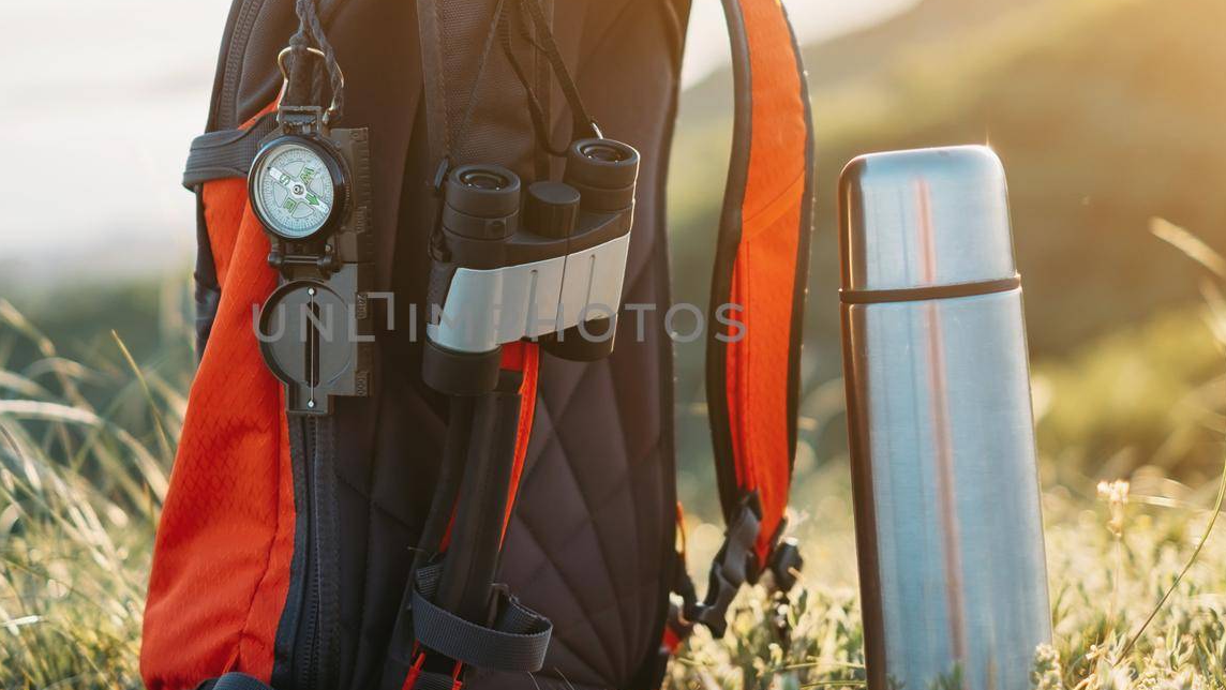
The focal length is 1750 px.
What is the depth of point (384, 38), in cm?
84.1
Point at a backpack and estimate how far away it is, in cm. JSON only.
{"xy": [460, 331], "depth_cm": 79.1}
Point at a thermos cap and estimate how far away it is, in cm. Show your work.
Pixel: (924, 220)
Edge pixels: (842, 228), (1006, 211)
Size in the image = sqrt((1006 - 842)^2 + (228 - 211)^2) = 165 px
Real size: about 7.1 cm
Distance from the camera = focal length * real size / size in the image = 1750 * 7.1 / 165 = 75.3 cm
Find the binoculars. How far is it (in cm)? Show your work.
Pixel: (526, 264)
Edge pixels: (431, 384), (626, 144)
Size in the image = sqrt((626 - 431)^2 + (384 - 144)^2) = 309 px
Real size: about 14.2 cm
Distance from the camera = focal length * real size / size in the image = 1750 * 14.2 / 309 = 80.4 cm
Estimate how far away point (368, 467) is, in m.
0.852
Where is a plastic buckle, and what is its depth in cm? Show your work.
Pixel: (731, 568)
Edge pixels: (708, 629), (757, 494)
Size in the image = sqrt((757 - 708)^2 + (629 - 494)^2) = 144 px
Real size: about 7.7 cm
Distance from the camera = focal length * real size / size in the image = 1750 * 7.7 / 144 = 93.6 cm
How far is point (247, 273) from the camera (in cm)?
82.6
